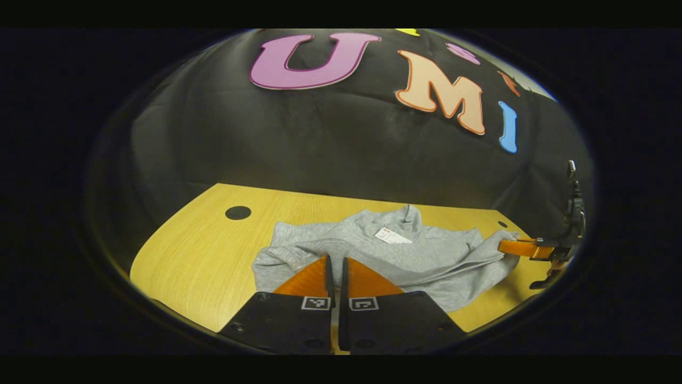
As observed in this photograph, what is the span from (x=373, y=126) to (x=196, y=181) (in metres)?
0.499

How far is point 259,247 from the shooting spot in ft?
0.780

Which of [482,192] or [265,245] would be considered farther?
[482,192]

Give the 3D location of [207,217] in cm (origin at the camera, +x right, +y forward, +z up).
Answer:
(-26.5, 26.1, -5.2)

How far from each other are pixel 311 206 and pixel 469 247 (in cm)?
37.3

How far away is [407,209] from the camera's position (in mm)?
356

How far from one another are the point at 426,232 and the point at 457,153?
0.289 metres

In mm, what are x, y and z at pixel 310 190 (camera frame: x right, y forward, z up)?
(-75, 423, 13)

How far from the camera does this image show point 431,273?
0.201 meters

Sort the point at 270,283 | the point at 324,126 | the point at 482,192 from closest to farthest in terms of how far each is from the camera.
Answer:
the point at 270,283
the point at 324,126
the point at 482,192

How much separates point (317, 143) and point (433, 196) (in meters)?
0.394

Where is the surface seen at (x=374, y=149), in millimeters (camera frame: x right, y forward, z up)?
(78, 375, 119)

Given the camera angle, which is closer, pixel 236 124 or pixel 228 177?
pixel 236 124

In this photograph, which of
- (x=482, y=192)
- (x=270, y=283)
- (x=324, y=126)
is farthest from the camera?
(x=482, y=192)

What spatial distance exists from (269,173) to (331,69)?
301 mm

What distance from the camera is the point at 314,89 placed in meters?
0.279

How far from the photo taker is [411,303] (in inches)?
2.44

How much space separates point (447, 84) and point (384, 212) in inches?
16.59

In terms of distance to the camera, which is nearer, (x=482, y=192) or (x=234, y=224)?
(x=234, y=224)

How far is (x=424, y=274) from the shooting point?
0.660ft

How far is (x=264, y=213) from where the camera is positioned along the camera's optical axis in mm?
324

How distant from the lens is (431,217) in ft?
1.384

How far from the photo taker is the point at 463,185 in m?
0.461
